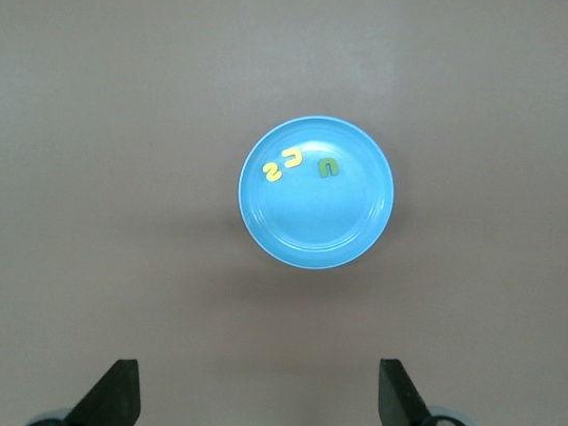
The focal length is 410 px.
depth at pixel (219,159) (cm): 54.2
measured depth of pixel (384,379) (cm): 14.1
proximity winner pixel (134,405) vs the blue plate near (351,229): pixel (134,405)
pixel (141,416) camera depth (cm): 61.7
